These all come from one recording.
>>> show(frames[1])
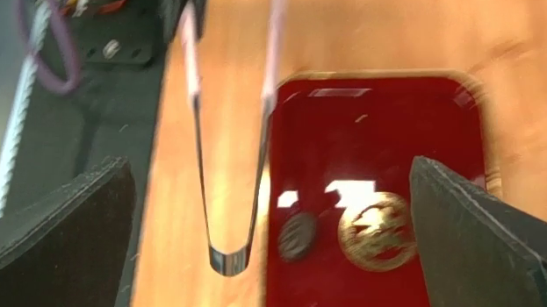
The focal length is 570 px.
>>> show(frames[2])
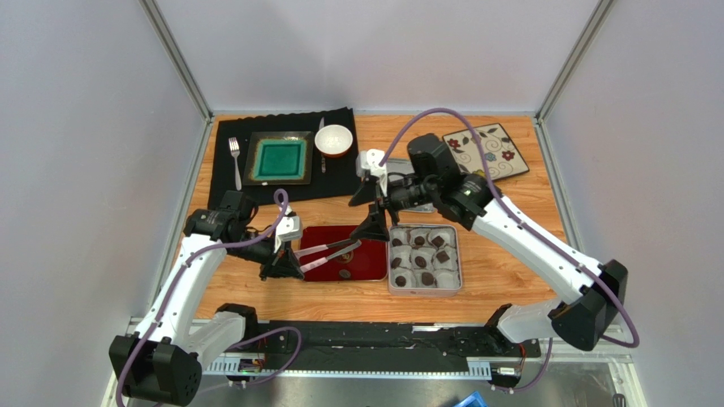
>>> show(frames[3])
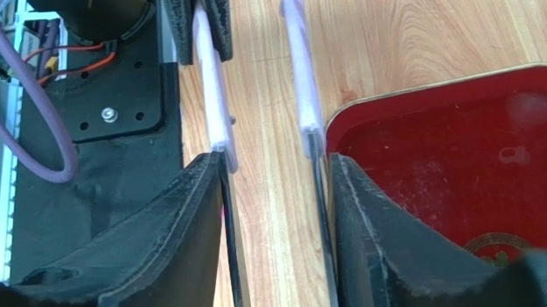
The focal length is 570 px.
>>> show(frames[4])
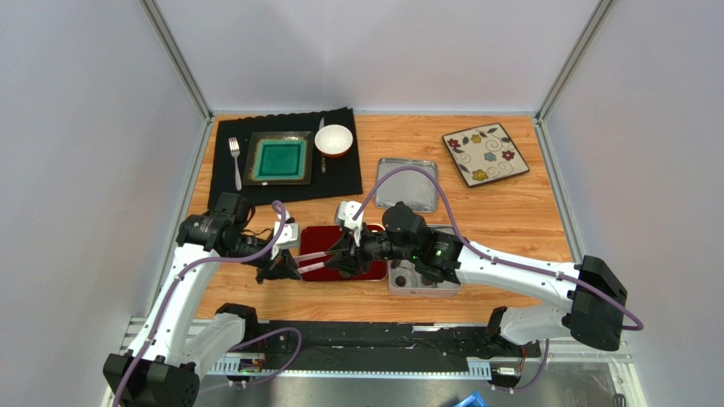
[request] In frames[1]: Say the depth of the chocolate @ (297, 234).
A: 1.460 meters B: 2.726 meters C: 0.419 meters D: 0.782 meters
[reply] C: 0.419 meters
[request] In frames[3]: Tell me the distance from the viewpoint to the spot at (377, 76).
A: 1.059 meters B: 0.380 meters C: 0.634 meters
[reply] B: 0.380 meters
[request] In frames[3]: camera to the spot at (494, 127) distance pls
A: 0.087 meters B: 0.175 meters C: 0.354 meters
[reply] C: 0.354 meters
